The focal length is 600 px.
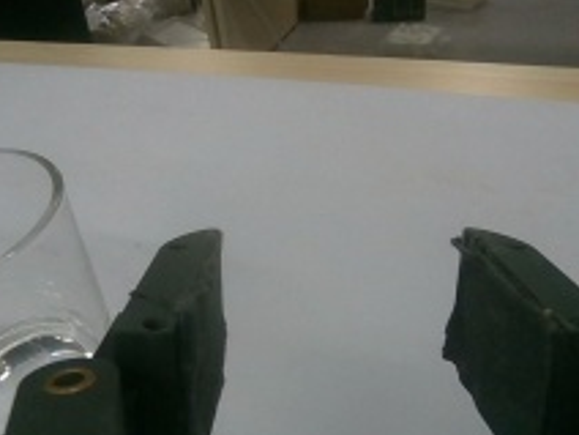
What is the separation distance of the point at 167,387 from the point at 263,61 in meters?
0.438

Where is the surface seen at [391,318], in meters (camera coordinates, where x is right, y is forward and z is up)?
(0.040, 0.230, -0.039)

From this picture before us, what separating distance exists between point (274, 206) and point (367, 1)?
7.125 ft

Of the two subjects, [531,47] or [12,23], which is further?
[531,47]

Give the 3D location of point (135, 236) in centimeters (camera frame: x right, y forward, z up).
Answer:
(-7.4, 28.6, -0.9)

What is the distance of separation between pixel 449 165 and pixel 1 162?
20.9 centimetres

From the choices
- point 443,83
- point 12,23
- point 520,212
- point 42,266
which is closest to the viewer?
point 42,266

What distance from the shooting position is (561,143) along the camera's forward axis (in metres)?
0.309

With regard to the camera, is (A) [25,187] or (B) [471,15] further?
(B) [471,15]

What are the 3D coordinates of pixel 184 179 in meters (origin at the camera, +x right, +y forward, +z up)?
(-0.057, 0.322, 0.020)

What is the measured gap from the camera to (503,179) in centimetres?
29.1

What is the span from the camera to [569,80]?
16.04 inches

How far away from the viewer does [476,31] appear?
2.124 meters

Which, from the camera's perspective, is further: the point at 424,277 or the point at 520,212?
the point at 520,212

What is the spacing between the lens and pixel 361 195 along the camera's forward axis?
0.962 ft

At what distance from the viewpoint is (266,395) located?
0.681 feet

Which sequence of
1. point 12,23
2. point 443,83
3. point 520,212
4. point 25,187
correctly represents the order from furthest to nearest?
point 12,23 > point 443,83 > point 520,212 > point 25,187

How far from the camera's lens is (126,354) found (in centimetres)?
7.3

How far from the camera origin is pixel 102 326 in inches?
7.80

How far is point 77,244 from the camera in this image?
18.1 centimetres

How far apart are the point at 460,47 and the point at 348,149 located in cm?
186.4

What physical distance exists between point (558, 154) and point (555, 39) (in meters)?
1.959

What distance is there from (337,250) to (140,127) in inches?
6.80
